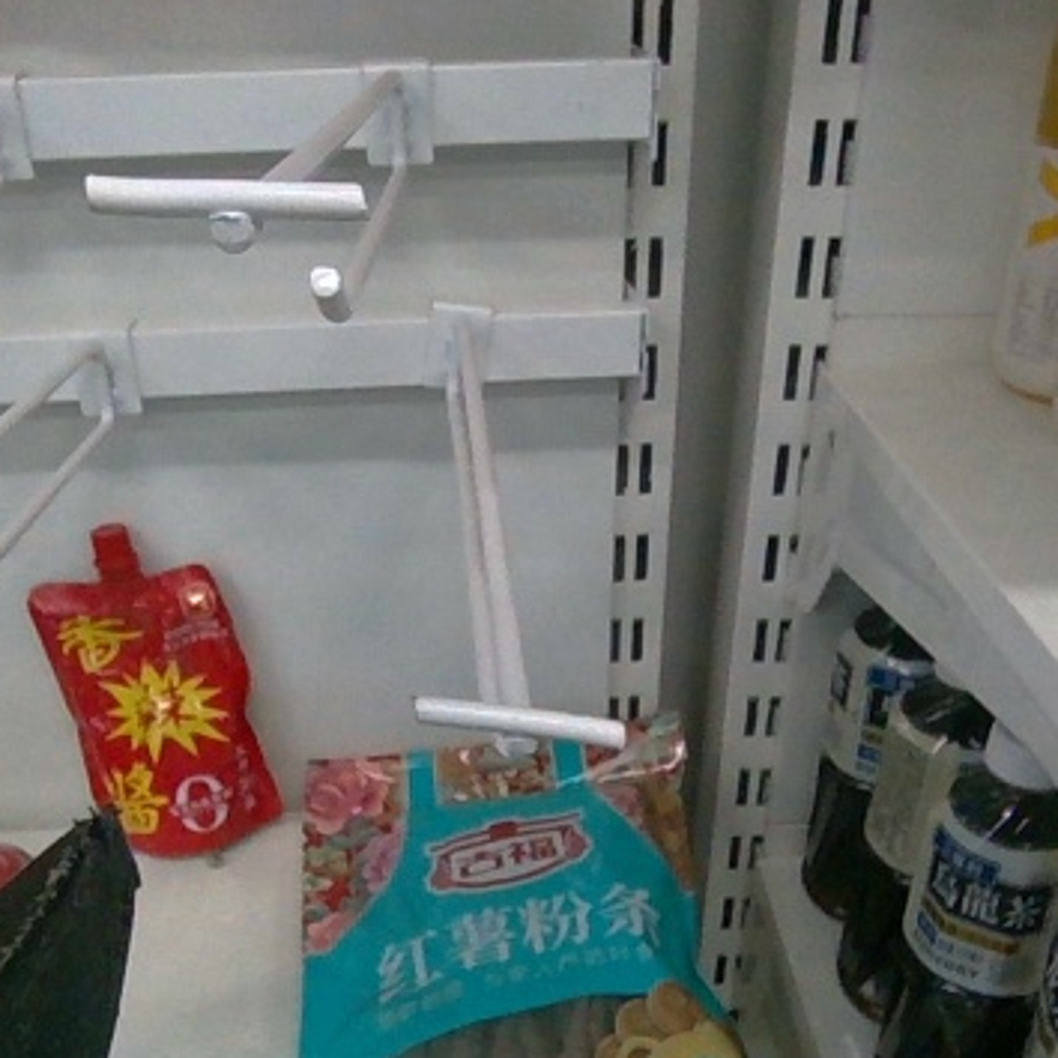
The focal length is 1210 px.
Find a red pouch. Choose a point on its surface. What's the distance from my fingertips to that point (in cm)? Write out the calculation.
Where the fingertips would meet: pixel (614, 873), depth ≈ 10.0 cm
Red pouch: pixel (141, 644), depth ≈ 58.1 cm
Forward = object depth − fingertip depth = 58.1 − 10.0 = 48.1 cm
Right of the fingertips ≈ -18.6 cm
Down from the fingertips ≈ -0.2 cm
Distance = √(forward² + right² + down²) = √(48.1² + (-18.6)² + (-0.2)²) = 51.6 cm
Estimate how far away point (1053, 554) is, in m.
0.393
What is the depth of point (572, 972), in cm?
49.0
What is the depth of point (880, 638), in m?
0.578
